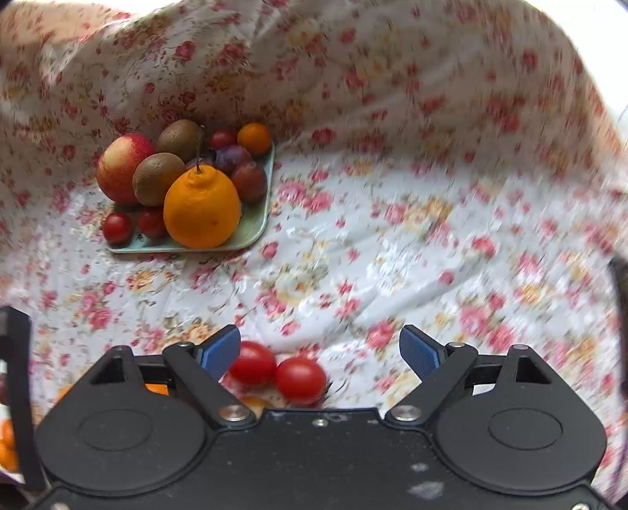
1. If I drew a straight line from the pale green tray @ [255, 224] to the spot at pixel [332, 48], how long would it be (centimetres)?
18.1
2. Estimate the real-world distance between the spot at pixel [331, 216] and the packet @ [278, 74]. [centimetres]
Not found
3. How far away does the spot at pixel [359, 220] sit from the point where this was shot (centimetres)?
26.1
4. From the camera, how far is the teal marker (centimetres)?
Can't see any teal marker
